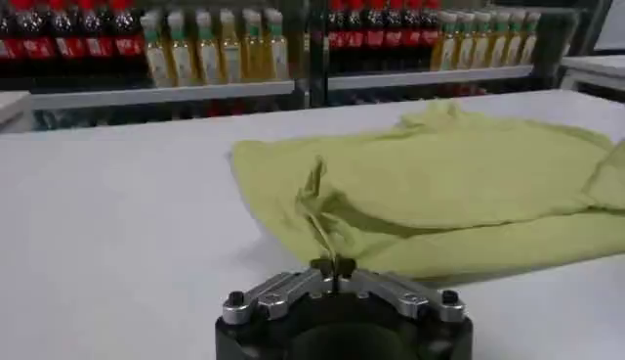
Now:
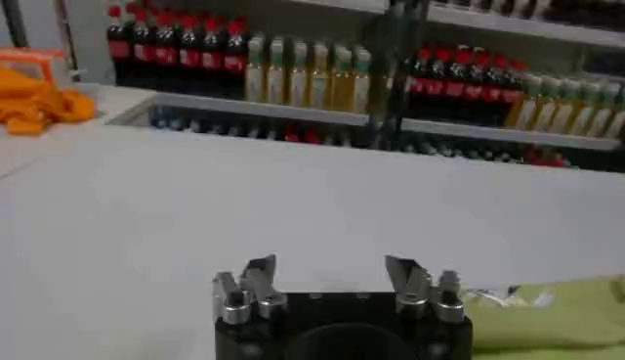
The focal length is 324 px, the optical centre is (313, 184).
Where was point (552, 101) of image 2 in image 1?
[468, 36]
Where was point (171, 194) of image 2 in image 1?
[39, 207]
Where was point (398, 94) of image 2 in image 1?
[318, 52]
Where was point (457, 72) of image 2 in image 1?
[375, 20]
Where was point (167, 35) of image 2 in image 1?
[34, 24]
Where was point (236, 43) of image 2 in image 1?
[126, 22]
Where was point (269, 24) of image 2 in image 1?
out of view
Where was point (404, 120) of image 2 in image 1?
[330, 80]
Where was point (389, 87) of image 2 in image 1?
[307, 46]
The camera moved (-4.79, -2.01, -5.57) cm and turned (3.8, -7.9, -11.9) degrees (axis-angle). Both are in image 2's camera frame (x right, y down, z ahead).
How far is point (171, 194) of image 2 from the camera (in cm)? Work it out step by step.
In image 1: (39, 207)
Lens distortion: small
Without the rotation = (39, 207) rotated by (-3.8, 7.9, 11.9) degrees = (106, 178)
Parallax in x = 106 − 171 = -65 px
Pixels from centre = 106 − 313 = -207 px
Depth = (focal length × move right − pixels from centre × move ahead) ÷ parallax = (324 × (-4.79) − (-207) × (-5.57)) ÷ (-65) = (-1551.96 − 1152.99) ÷ (-65) = -2704.95 ÷ (-65) = 41.6 cm
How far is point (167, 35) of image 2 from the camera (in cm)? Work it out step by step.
In image 1: (34, 24)
Lens distortion: small
Without the rotation = (34, 24) rotated by (-3.8, 7.9, 11.9) degrees = (142, 20)
Parallax in x = 142 − 167 = -25 px
Pixels from centre = 142 − 313 = -171 px
Depth = (focal length × move right − pixels from centre × move ahead) ÷ parallax = (324 × (-4.79) − (-171) × (-5.57)) ÷ (-25) = (-1551.96 − 952.47) ÷ (-25) = -2504.43 ÷ (-25) = 100.2 cm
